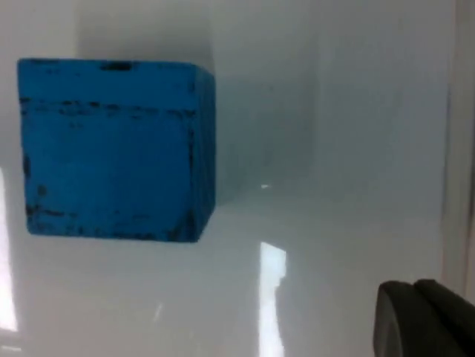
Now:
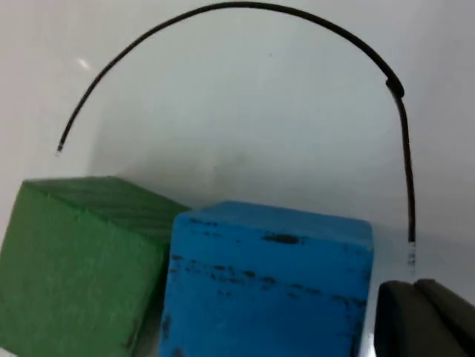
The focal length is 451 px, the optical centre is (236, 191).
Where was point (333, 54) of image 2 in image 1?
out of view
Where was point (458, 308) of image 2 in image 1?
on the gripper
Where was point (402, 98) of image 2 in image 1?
out of view
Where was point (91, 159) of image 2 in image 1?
out of view
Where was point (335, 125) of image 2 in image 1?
out of view
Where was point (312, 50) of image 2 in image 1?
out of view
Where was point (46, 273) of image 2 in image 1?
out of view
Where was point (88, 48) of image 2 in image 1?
out of view
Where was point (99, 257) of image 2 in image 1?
out of view
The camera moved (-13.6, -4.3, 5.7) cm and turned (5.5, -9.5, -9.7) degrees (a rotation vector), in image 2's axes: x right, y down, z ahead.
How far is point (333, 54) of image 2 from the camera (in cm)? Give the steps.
In image 1: out of view, so can't triangulate
Depth ≈ 16.4 cm
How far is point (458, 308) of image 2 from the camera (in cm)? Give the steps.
In image 1: it moves with the camera, so can't triangulate
Depth ≈ 10.1 cm
